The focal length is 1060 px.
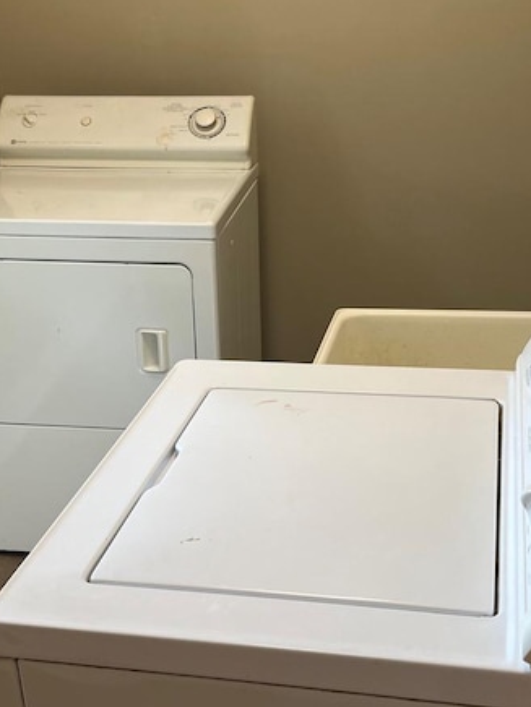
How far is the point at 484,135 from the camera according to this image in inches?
116

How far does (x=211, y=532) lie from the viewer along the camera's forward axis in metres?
1.09

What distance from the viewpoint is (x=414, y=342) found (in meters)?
2.04

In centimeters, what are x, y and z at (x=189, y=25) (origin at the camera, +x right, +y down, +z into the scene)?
(-21, -90, 296)

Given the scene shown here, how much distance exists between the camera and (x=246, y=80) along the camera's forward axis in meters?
3.00

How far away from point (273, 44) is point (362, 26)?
0.25 m

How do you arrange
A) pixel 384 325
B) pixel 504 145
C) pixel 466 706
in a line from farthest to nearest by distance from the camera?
pixel 504 145, pixel 384 325, pixel 466 706

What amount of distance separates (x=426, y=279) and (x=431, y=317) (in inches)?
44.2

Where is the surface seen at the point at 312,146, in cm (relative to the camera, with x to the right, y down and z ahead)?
(13, -59, 303)

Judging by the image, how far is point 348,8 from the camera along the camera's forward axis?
2890 millimetres

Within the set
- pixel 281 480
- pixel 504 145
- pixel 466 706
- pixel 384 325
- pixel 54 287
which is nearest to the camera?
pixel 466 706

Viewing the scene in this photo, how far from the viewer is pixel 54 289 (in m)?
2.41

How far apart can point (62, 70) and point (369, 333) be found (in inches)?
58.6

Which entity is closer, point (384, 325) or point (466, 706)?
point (466, 706)

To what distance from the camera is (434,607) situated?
0.96m

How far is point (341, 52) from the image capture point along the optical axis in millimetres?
2931

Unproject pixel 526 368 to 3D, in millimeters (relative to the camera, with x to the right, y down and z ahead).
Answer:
(323, 19, 1304)

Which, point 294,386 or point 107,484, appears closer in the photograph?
point 107,484

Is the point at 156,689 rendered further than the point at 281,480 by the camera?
No

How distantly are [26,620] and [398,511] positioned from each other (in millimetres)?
393

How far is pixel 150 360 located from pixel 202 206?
0.38 meters

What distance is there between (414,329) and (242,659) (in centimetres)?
118

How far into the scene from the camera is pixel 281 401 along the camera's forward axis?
4.50ft
